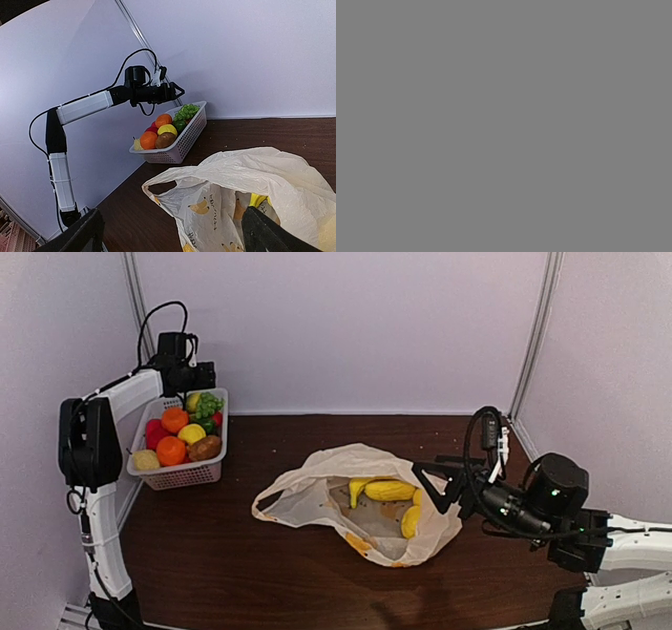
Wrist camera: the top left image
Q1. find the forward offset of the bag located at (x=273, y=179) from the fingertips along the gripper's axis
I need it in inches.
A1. Approximately 4.0 in.

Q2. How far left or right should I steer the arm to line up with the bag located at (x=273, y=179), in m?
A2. My estimate is 0.142 m to the right.

